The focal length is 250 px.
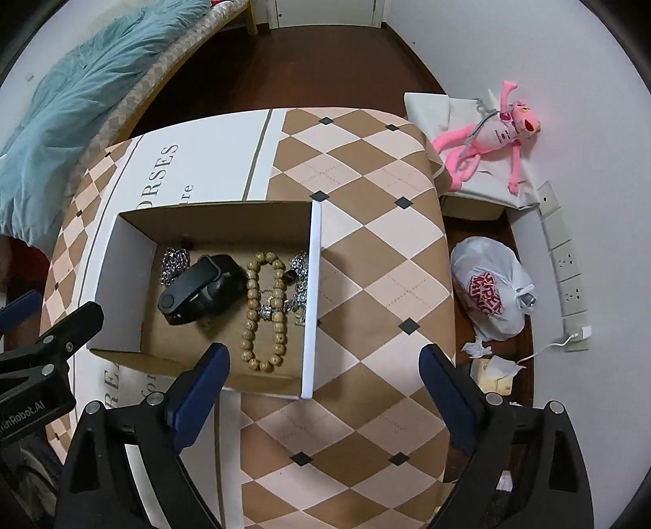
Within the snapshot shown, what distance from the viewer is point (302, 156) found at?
0.251 metres

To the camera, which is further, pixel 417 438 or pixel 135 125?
pixel 135 125

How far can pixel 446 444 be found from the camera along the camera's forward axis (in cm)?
16.8

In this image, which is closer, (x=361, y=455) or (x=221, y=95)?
(x=361, y=455)

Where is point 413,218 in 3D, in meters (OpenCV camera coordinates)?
(0.086, -0.057, 0.228)

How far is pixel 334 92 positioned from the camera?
3.082ft

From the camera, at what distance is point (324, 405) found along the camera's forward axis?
18.3 cm

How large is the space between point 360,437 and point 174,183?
32.8 cm

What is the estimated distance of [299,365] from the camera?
0.191m

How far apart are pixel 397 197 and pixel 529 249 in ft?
2.000

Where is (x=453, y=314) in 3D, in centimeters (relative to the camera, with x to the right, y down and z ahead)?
(11.7, 3.4, 20.5)

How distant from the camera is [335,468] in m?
0.166

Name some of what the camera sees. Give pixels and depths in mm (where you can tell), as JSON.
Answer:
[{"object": "white plastic bag", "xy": [490, 293], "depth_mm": 465}, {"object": "bead bracelet", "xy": [265, 309]}, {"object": "silver chain", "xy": [173, 262]}, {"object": "black wristband", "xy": [199, 289], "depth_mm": 159}, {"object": "table", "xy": [366, 227], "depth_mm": 226}, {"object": "pink plush toy", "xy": [483, 134], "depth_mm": 509}]

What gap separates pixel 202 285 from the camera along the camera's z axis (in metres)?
0.159

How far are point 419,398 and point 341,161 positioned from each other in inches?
9.52

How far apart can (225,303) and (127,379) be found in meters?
0.147

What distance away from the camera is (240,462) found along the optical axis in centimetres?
16.6

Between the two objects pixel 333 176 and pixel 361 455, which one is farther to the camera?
pixel 333 176
